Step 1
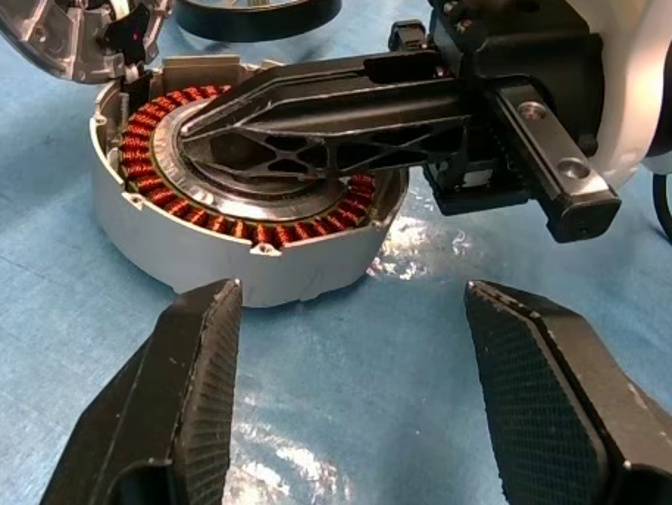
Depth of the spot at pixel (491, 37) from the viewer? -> 0.140 m.
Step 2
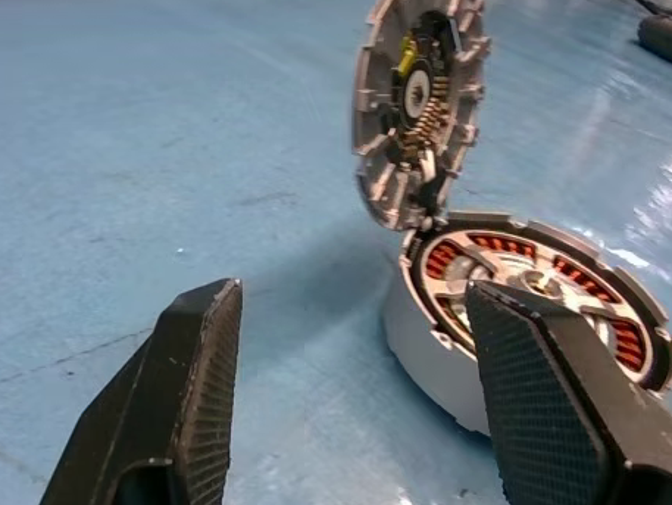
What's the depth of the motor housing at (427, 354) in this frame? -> 0.178 m.
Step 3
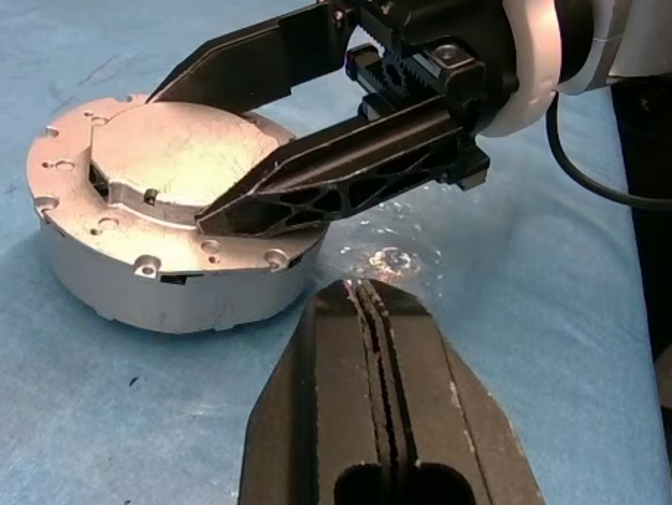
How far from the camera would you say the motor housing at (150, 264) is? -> 0.150 m.
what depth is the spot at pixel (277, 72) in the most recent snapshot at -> 0.198 m.
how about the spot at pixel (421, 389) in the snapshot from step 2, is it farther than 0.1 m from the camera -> Yes.
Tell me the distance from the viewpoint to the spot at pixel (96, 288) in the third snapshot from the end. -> 0.157 m.
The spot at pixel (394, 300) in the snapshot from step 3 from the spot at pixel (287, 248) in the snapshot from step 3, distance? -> 0.079 m.
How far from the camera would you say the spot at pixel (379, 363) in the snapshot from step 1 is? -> 0.167 m.
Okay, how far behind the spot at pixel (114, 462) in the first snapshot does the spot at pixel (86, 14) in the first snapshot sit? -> 0.092 m.
